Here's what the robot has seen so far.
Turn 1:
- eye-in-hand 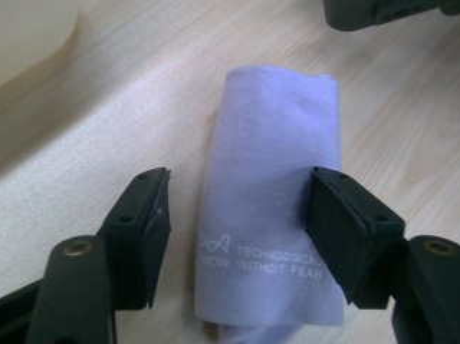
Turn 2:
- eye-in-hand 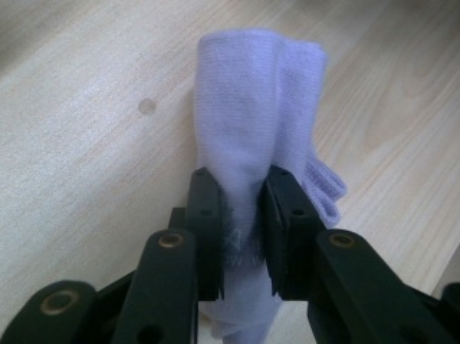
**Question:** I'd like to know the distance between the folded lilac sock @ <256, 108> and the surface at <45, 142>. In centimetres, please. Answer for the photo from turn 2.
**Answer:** ~7.2 cm.

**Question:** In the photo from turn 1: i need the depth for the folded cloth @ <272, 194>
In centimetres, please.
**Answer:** ~9.6 cm.

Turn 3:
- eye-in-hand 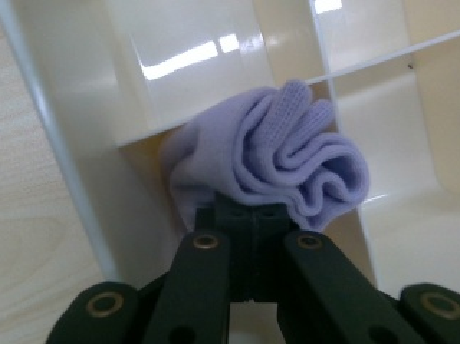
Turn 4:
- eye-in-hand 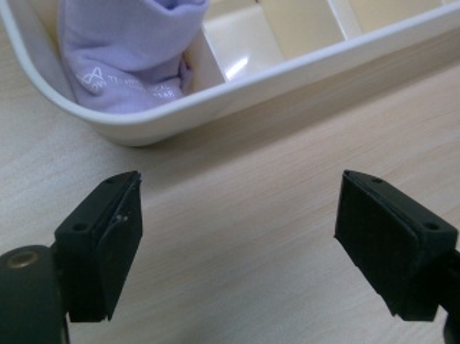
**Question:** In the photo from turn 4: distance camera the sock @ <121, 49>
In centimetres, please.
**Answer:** ~12.3 cm.

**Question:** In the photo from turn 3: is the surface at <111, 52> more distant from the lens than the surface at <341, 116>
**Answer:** Nope.

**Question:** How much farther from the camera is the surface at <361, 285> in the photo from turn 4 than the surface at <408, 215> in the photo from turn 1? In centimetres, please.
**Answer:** 2.7 cm.

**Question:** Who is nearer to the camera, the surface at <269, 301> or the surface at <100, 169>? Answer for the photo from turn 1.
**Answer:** The surface at <269, 301>.

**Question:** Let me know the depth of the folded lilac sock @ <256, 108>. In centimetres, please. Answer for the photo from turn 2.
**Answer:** ~7.8 cm.

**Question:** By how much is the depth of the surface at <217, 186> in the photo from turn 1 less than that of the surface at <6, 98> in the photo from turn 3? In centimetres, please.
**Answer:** 2.0 cm.

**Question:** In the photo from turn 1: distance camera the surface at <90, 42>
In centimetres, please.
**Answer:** ~11.9 cm.

